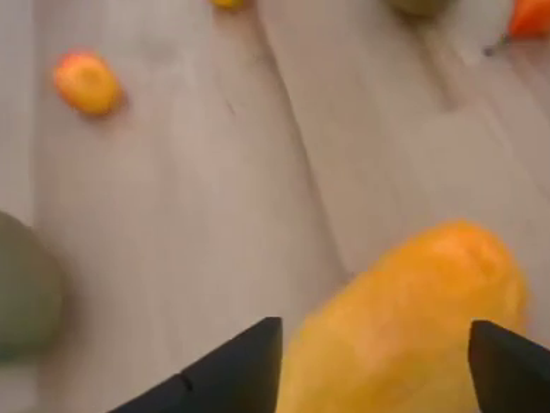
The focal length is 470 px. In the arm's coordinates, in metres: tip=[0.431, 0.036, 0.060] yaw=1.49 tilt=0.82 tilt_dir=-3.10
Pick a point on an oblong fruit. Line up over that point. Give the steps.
Oblong fruit: at (386, 352)
Going straight down, the gripper lands at: (391, 361)
Offset right in the picture ≈ -0.002 m
Offset up in the picture ≈ 0.002 m
Picture right, in the arm's axes = (cos(yaw), sin(yaw)) = (cos(1.49), sin(1.49)) = (0.081, 0.997)
Picture up, in the arm's axes = (-sin(yaw), cos(yaw)) = (-0.997, 0.081)
Move = offset right × picture right + offset up × picture up = -0.002 × (0.081, 0.997) + 0.002 × (-0.997, 0.081) = (-0.002, -0.002) m
New position = tip + move = (0.431, 0.036) + (-0.002, -0.002) = (0.429, 0.034) m
Length of the move = √((-0.002)² + (-0.002)²) = 0.003 m
Lined up to begin with (within 0.02 m)? 0.003 < 0.02, so yes
